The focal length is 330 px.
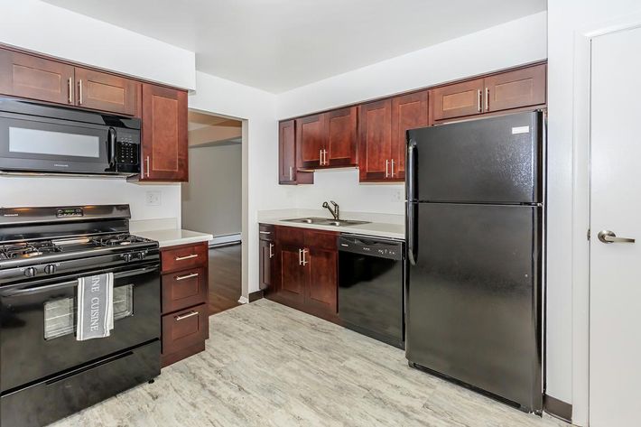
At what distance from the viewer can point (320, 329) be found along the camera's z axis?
314 centimetres

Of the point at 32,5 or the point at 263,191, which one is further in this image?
the point at 263,191

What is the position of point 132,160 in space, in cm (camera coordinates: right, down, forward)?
(-142, -40, 249)

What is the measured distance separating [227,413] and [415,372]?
4.34ft

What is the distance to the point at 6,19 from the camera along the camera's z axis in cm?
199

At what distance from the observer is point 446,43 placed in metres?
2.71

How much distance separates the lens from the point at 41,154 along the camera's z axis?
210 centimetres

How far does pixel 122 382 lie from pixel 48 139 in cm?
164

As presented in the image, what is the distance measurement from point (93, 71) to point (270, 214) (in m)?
2.26

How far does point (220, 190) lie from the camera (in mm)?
7469

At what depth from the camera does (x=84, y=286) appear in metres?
1.92

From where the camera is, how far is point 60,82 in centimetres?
220

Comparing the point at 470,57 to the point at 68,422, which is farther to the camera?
the point at 470,57

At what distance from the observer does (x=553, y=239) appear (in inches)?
76.9

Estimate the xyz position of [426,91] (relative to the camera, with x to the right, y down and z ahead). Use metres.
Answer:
(0.90, -1.04, 2.81)

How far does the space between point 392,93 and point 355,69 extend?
1.86 ft

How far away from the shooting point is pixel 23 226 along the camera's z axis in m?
2.22

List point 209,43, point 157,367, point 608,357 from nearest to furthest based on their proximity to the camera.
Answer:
1. point 608,357
2. point 157,367
3. point 209,43

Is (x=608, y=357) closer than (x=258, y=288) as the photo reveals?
Yes

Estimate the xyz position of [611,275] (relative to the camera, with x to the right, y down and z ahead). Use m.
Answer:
(1.57, 0.33, 1.77)

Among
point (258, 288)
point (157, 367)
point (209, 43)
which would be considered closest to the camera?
point (157, 367)

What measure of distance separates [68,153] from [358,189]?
263 centimetres

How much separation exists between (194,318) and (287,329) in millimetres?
907
